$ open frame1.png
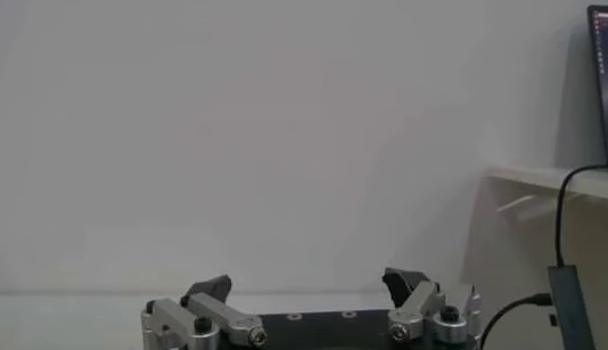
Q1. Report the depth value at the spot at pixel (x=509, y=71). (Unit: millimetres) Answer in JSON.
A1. {"estimate_mm": 598}

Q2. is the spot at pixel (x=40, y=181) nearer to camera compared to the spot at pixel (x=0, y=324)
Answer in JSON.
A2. {"estimate": false}

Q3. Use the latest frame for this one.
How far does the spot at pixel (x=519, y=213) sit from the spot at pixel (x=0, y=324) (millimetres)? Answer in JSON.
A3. {"estimate_mm": 756}

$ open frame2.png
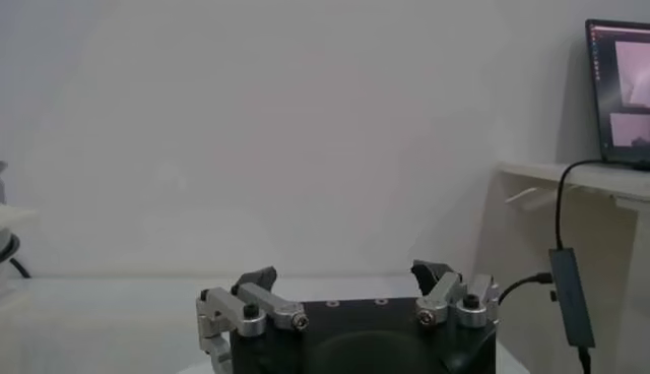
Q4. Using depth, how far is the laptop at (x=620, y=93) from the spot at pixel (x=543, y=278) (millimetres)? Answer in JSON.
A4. {"estimate_mm": 363}

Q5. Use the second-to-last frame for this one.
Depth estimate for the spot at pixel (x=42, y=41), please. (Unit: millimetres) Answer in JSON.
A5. {"estimate_mm": 524}

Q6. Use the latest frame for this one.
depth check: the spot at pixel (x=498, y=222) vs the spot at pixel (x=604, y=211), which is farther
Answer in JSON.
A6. {"estimate": "spot at pixel (x=498, y=222)"}

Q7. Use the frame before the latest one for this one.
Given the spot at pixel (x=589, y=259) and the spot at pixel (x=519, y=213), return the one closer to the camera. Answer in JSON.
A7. {"estimate": "spot at pixel (x=589, y=259)"}

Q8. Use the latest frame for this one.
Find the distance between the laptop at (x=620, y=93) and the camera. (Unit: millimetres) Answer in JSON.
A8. {"estimate_mm": 549}

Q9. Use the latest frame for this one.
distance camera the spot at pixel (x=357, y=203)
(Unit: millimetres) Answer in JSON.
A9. {"estimate_mm": 600}

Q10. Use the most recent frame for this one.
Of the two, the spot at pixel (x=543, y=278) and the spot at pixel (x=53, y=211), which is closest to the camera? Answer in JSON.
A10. {"estimate": "spot at pixel (x=543, y=278)"}

